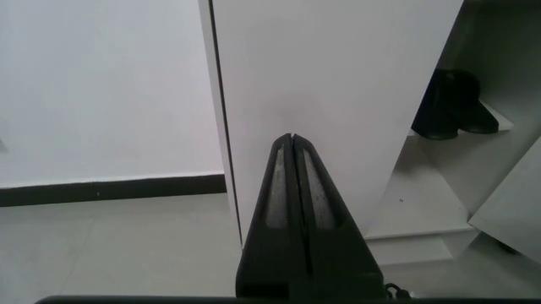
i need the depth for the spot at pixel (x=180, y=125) 70.8 cm
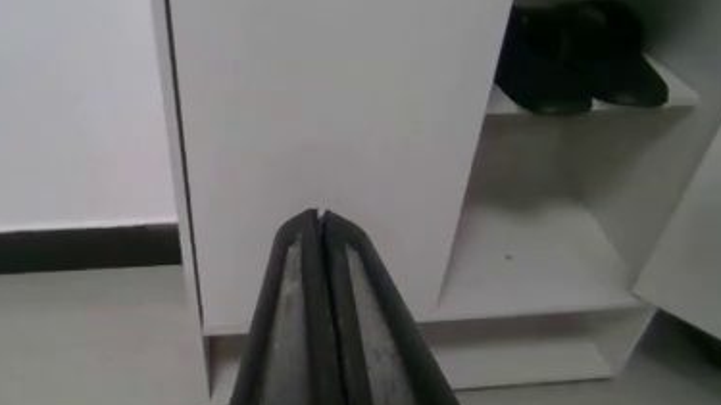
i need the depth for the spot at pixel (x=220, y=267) 61.2 cm
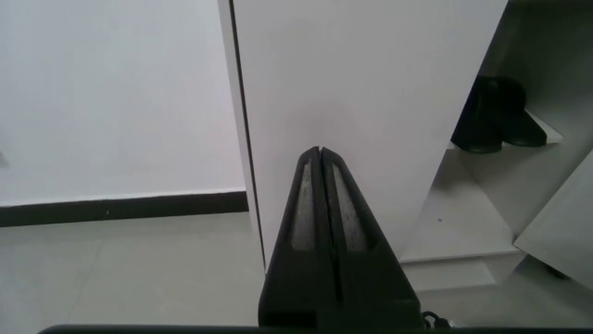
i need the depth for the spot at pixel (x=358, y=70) 31.2 cm
